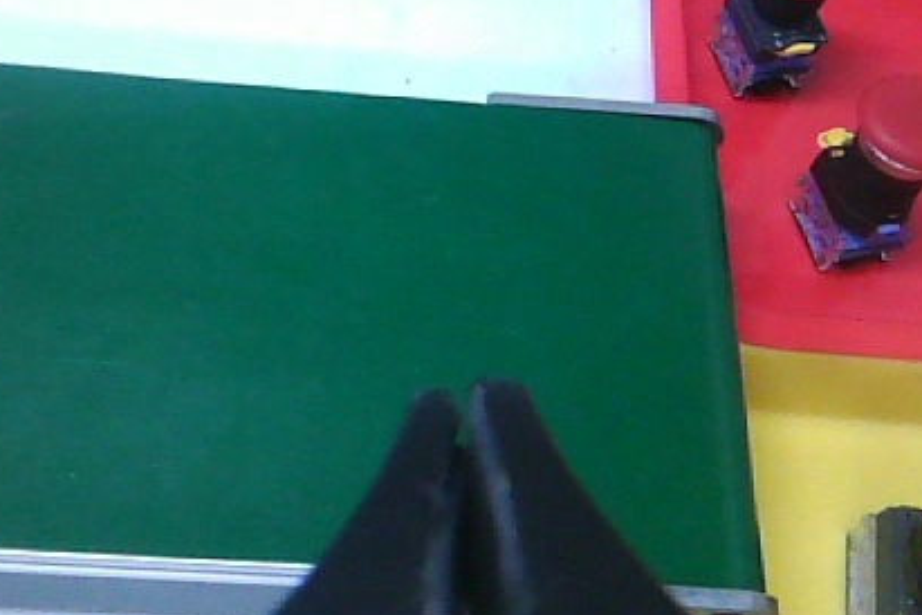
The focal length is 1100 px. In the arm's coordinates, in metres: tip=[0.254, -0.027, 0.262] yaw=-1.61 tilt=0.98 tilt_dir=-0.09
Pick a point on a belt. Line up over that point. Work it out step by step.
Belt: at (200, 310)
Spot straight below the gripper: below the picture
Gap right in the picture ≈ -0.068 m
Gap up in the picture ≈ 0.109 m
Picture right, in the arm's axes = (cos(yaw), sin(yaw)) = (cos(-1.61), sin(-1.61)) = (-0.039, -0.999)
Picture up, in the arm's axes = (-sin(yaw), cos(yaw)) = (0.999, -0.039)
Move = gap right × picture right + gap up × picture up = -0.068 × (-0.039, -0.999) + 0.109 × (0.999, -0.039) = (0.112, 0.064) m
New position = tip + move = (0.254, -0.027) + (0.112, 0.064) = (0.366, 0.037) m
Length of the move = √(0.112² + 0.064²) = 0.129 m
Lined up already (within 0.02 m)? 0.129 ≥ 0.02, so no
